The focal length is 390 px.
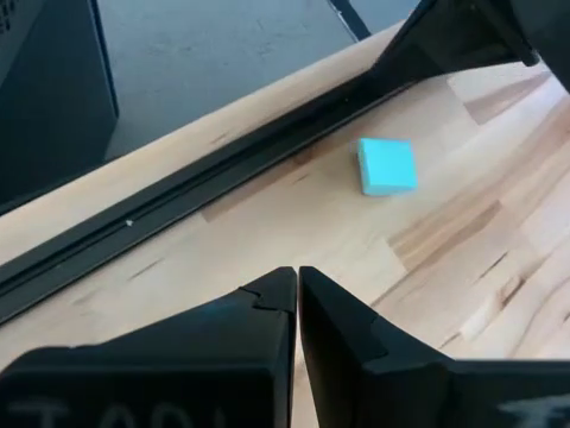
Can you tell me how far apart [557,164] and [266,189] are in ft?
0.735

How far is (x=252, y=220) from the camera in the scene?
21.0 centimetres

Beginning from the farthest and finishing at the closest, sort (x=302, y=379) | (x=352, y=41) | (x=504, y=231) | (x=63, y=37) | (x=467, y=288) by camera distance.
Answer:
(x=352, y=41)
(x=63, y=37)
(x=504, y=231)
(x=467, y=288)
(x=302, y=379)

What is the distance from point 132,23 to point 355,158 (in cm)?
111.5

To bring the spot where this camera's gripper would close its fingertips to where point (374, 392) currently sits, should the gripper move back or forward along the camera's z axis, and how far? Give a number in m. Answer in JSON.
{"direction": "back", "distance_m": 0.058}

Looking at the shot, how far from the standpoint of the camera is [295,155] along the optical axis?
0.751 feet

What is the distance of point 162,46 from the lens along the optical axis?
3.624 ft

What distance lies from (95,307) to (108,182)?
2.41 inches

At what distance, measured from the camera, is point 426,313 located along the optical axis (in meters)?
0.229

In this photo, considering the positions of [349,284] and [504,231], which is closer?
[349,284]

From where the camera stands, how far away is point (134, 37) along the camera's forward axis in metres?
1.087

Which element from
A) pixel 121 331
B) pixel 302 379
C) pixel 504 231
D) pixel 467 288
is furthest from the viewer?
pixel 504 231

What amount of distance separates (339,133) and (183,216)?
10.9 centimetres

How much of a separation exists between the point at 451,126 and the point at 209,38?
1.064 meters

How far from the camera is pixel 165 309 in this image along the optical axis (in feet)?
0.605

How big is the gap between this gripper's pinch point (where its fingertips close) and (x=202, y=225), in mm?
103

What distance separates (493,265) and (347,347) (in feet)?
0.740

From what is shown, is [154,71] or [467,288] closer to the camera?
[467,288]

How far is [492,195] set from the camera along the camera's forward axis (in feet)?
0.876

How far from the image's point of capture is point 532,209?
27.5cm

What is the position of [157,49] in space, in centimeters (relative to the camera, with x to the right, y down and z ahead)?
(-37.2, -47.9, 109.7)

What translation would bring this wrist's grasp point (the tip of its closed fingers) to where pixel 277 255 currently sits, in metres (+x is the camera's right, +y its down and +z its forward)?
(-0.008, 0.002, 0.100)

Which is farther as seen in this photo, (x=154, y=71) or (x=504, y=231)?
(x=154, y=71)

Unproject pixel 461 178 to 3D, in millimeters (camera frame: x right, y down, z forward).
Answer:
(116, -23, 262)

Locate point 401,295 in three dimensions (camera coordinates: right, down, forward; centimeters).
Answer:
(6.7, 4.7, 22.7)

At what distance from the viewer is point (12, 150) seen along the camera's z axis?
19.89 inches

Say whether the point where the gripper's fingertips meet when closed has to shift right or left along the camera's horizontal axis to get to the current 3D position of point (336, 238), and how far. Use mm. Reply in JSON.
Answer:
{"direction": "right", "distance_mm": 26}
